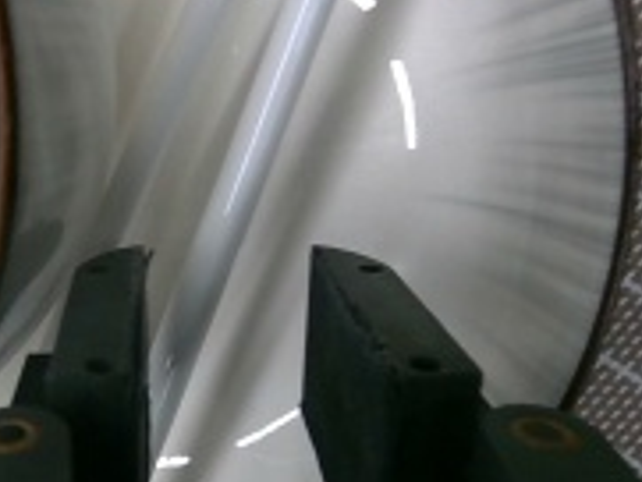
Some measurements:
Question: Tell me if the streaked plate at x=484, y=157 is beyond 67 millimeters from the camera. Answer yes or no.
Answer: Yes.

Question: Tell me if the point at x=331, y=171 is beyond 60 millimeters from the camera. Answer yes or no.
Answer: Yes.

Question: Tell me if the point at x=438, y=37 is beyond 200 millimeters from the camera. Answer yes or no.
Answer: No.

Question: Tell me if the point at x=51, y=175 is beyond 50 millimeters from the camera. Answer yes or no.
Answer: Yes.

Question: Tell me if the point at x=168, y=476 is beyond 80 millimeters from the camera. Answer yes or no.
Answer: Yes.

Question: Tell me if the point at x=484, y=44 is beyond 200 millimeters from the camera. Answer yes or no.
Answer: No.

